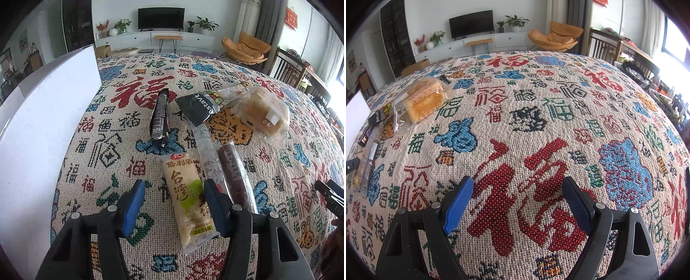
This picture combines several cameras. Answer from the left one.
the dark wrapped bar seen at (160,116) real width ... 0.8 in
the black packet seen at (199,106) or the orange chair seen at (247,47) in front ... the black packet
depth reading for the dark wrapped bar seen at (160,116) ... 6.2 in
